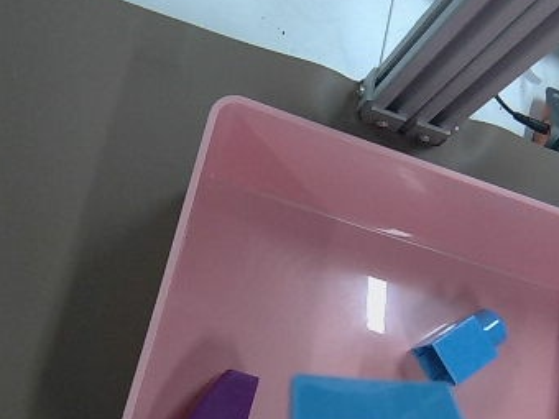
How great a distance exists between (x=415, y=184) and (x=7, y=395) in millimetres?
236

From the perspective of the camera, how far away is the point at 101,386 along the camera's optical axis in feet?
1.274

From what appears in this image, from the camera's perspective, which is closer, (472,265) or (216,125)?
(216,125)

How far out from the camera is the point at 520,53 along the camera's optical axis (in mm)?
408

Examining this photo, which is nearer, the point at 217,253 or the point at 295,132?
the point at 295,132

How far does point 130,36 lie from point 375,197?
0.562 ft

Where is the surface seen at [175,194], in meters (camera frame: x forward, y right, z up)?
(0.430, -0.058, 0.008)

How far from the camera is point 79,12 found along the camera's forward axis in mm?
459

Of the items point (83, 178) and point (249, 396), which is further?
point (83, 178)

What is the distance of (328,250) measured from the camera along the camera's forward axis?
43.9 cm

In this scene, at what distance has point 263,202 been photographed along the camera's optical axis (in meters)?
0.439

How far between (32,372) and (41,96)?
0.154 m

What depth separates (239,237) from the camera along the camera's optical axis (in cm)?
42.8

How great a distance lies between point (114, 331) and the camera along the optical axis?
399mm

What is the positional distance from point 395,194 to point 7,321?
21.5 cm

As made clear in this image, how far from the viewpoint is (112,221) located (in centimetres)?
41.9

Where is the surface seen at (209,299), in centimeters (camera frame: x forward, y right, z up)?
(41.2, -3.8, -4.9)

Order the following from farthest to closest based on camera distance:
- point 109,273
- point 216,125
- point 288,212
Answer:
1. point 288,212
2. point 109,273
3. point 216,125

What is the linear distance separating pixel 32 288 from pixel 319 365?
15.8cm

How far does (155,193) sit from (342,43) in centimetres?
25.4

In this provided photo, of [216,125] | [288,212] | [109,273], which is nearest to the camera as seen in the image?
[216,125]

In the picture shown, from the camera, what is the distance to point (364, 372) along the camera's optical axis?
16.48 inches

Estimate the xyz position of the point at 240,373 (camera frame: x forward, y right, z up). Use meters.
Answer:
(0.397, -0.020, -0.086)
